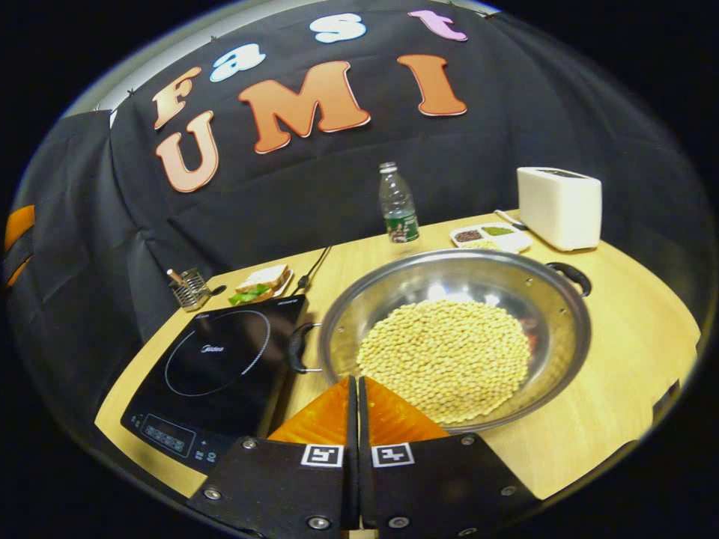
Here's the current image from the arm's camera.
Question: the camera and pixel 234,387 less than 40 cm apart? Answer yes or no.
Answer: Yes

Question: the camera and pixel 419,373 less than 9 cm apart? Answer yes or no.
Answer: No

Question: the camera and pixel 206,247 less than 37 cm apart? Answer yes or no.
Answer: No

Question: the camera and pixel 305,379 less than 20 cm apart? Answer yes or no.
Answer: No

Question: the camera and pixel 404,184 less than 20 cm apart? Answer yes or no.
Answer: No

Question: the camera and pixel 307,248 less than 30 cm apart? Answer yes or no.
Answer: No

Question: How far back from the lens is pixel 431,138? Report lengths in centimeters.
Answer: About 55.5 cm

